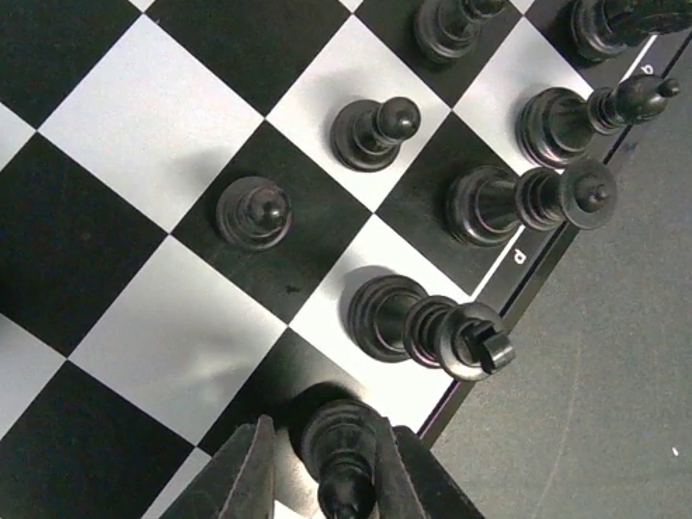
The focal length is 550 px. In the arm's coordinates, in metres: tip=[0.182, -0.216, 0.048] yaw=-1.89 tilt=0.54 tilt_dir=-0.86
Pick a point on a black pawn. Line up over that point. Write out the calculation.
Black pawn: pixel (369, 132)
Going straight down, the gripper lands at: (327, 453)
Error right in the image: about 0.013 m
Error up in the image: about 0.060 m
Image right, in the arm's axes = (cos(yaw), sin(yaw)) = (cos(-1.89), sin(-1.89)) = (-0.314, -0.949)
Image up, in the arm's axes = (-sin(yaw), cos(yaw)) = (0.949, -0.314)
Move = error right * image right + error up * image up = 0.013 * (-0.314, -0.949) + 0.060 * (0.949, -0.314) = (0.053, -0.031) m
Target = tip + move = (0.182, -0.216) + (0.053, -0.031) = (0.235, -0.247) m
Length of the move = sqrt(0.053^2 + (-0.031)^2) = 0.061 m
Lined up before moving (within 0.02 m)? 0.061 >= 0.02, so no
